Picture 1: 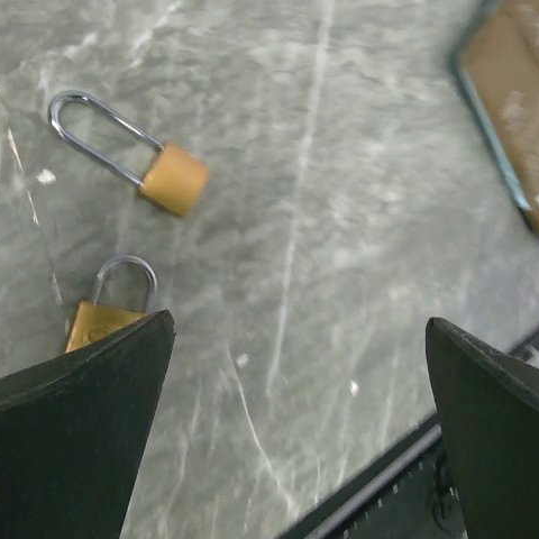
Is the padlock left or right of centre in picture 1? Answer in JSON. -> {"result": "left"}
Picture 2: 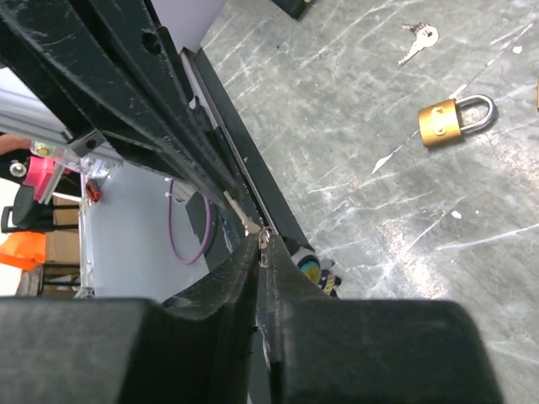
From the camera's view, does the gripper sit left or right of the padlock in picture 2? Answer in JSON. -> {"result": "left"}
